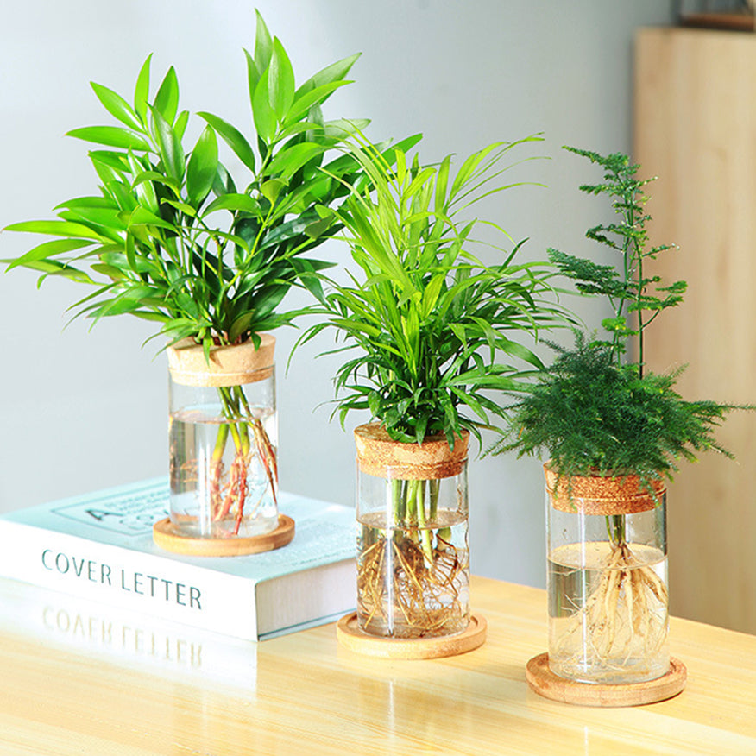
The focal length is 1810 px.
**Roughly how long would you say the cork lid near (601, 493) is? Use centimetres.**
About 6.6 cm.

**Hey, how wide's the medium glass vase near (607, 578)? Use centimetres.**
About 6.9 cm.

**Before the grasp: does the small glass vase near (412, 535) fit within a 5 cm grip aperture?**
No.

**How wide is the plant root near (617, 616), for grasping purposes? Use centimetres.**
About 5.2 cm.

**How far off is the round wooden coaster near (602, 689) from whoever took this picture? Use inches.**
About 41.6 in.

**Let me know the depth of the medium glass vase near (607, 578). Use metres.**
About 1.056 m.

